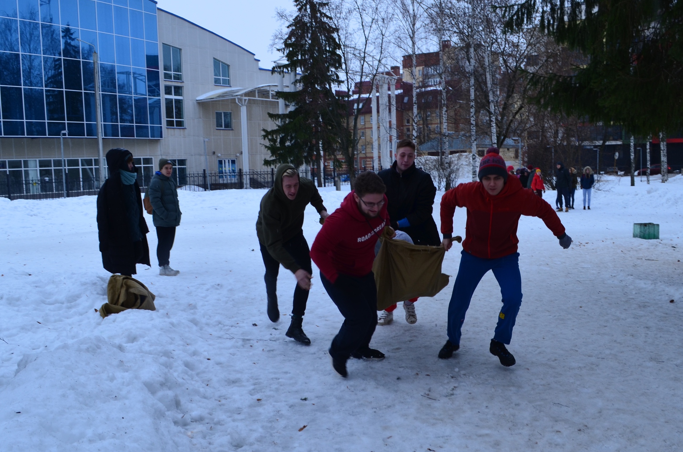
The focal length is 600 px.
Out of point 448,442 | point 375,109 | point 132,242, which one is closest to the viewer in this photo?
point 448,442

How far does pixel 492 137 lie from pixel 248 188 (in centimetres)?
1768

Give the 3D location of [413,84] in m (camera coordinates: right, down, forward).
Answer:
(3.85, -7.54, 32.16)

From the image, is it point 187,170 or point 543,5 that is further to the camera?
point 187,170

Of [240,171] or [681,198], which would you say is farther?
[240,171]

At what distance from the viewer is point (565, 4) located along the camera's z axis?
27.2 feet

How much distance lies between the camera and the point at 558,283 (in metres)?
9.34

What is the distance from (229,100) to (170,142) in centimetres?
623

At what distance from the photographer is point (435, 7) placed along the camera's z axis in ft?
89.3

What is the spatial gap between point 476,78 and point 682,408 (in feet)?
74.5

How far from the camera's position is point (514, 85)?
24.0 m

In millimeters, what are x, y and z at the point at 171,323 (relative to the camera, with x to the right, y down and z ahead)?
(-1881, 1076, 6600)

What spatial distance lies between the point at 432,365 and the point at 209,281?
197 inches

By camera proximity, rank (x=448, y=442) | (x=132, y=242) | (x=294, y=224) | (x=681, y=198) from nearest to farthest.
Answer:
(x=448, y=442) → (x=294, y=224) → (x=132, y=242) → (x=681, y=198)

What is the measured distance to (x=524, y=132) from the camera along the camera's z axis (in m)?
29.5

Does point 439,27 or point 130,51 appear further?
point 130,51

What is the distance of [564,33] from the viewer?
843cm

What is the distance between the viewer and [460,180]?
38290 millimetres

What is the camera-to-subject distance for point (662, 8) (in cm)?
721

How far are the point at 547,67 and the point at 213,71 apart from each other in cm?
3243

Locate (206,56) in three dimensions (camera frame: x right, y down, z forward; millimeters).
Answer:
(-11028, -13906, 49194)

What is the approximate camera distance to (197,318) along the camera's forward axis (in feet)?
23.3

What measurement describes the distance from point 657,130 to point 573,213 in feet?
53.1
